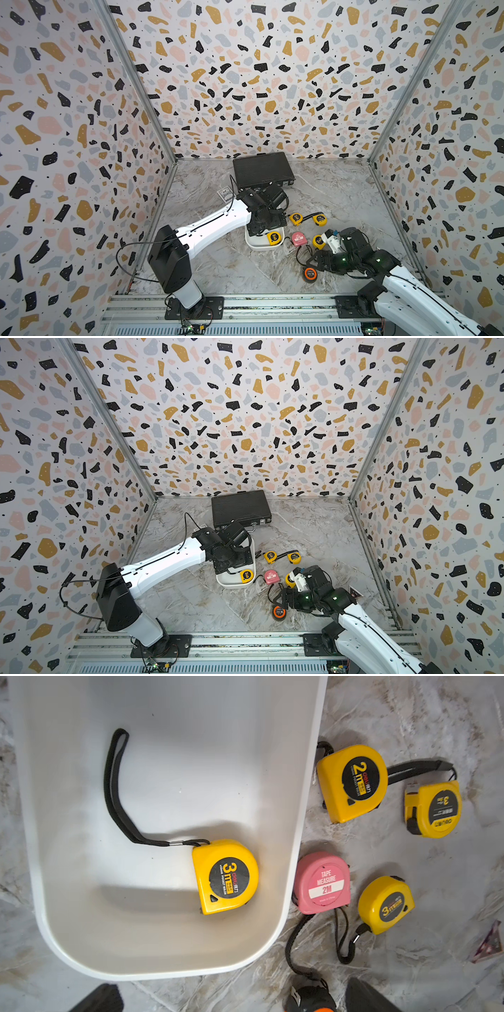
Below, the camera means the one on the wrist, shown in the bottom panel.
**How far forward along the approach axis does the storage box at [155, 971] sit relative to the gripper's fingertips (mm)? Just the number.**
56

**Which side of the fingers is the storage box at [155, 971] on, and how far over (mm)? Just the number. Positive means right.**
-56

